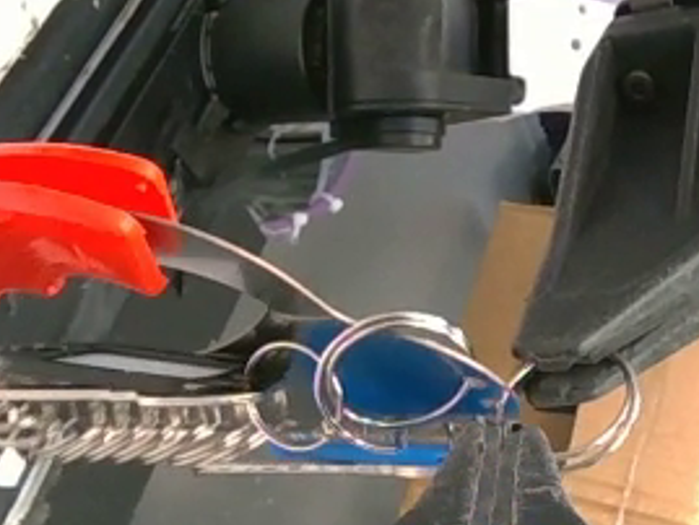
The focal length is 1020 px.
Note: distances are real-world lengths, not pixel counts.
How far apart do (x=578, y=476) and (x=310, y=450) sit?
1.465 feet

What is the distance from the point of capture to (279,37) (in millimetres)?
471

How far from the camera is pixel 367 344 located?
17.2cm

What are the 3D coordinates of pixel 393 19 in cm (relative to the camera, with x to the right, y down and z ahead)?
(1.9, -9.8, 42.0)

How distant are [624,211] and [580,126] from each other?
2.4cm

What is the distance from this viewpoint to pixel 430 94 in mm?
419

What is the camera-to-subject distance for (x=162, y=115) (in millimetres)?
478

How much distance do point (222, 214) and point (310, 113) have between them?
0.069 metres

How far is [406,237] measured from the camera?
689 mm

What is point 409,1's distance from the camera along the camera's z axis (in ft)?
1.372

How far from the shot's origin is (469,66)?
432 millimetres

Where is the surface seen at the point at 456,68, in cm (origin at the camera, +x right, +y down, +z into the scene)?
(4.5, -8.0, 42.5)

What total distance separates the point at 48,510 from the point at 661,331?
326 mm

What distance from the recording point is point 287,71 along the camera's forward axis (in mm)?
472

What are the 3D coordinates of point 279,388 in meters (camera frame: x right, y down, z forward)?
(-0.011, 0.021, 0.175)

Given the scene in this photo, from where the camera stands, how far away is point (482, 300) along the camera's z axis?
735 millimetres

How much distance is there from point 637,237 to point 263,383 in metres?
0.068
